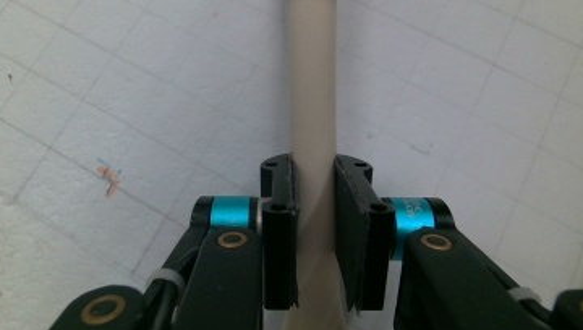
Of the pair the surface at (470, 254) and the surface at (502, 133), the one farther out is the surface at (502, 133).
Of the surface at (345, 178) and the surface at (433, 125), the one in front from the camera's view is the surface at (345, 178).
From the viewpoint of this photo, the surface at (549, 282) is 109 millimetres away.
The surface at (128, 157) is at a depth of 116 millimetres.
